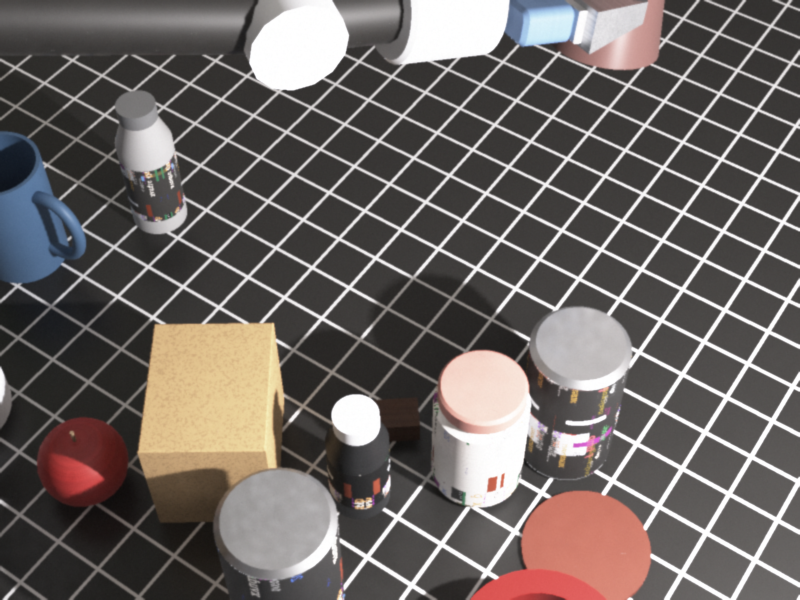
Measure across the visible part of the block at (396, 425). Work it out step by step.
Actual span ≈ 2.9 cm
Endpoints: (395, 399), (397, 440)
Span in the image = sqrt((397 - 395)^2 + (440 - 399)^2) = 41 px
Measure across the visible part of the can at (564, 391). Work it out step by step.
Actual span ≈ 6.1 cm
Endpoints: (528, 386), (621, 400)
Span in the image = sqrt((621 - 528)^2 + (400 - 386)^2) = 94 px
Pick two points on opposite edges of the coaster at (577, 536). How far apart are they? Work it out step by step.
Actual span ≈ 8.5 cm
Endpoints: (529, 518), (649, 563)
Span in the image = sqrt((649 - 529)^2 + (563 - 518)^2) = 128 px
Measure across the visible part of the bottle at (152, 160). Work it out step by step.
Actual span ≈ 4.2 cm
Endpoints: (121, 168), (175, 155)
Span in the image = sqrt((175 - 121)^2 + (168 - 155)^2) = 56 px
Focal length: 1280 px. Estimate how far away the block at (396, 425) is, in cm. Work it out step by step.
Depth = focal length * actual span / span in the image = 1280 * 2.9 / 41 = 90.5 cm
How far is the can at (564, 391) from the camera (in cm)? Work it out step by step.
Depth = focal length * actual span / span in the image = 1280 * 6.1 / 94 = 83.1 cm
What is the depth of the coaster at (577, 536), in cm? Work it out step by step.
Depth = focal length * actual span / span in the image = 1280 * 8.5 / 128 = 85.0 cm
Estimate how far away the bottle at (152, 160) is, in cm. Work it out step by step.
Depth = focal length * actual span / span in the image = 1280 * 4.2 / 56 = 96.0 cm
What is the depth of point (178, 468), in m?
0.823
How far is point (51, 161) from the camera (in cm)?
109.1
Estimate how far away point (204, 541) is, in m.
0.873
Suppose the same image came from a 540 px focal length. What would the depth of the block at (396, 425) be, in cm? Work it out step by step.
Depth = focal length * actual span / span in the image = 540 * 2.9 / 41 = 38.2 cm
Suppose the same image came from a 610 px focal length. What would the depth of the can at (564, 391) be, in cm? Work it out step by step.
Depth = focal length * actual span / span in the image = 610 * 6.1 / 94 = 39.6 cm
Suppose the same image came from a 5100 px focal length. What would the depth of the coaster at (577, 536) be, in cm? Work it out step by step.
Depth = focal length * actual span / span in the image = 5100 * 8.5 / 128 = 338.7 cm
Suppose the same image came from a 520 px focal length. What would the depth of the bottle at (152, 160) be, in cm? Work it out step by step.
Depth = focal length * actual span / span in the image = 520 * 4.2 / 56 = 39.0 cm
